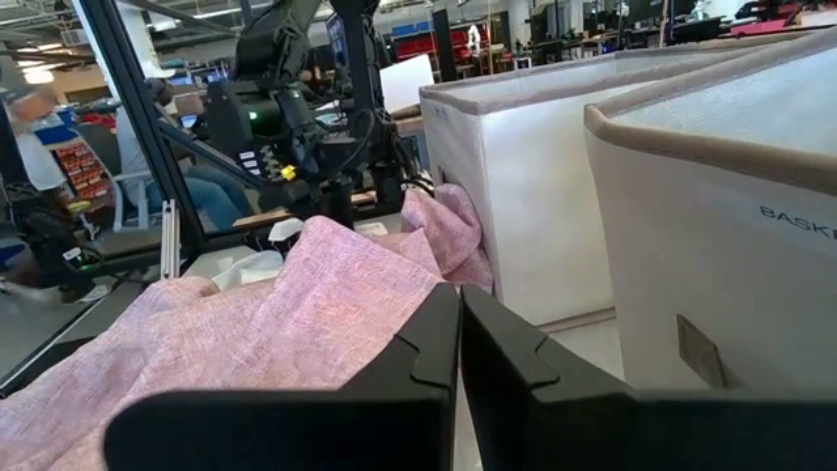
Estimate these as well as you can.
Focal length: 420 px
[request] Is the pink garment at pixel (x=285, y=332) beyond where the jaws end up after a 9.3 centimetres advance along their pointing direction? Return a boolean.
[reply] True
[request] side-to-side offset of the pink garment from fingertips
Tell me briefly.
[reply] Something like 10.0 centimetres to the left.
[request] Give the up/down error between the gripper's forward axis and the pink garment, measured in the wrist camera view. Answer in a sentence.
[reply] Go 10.4 centimetres down.
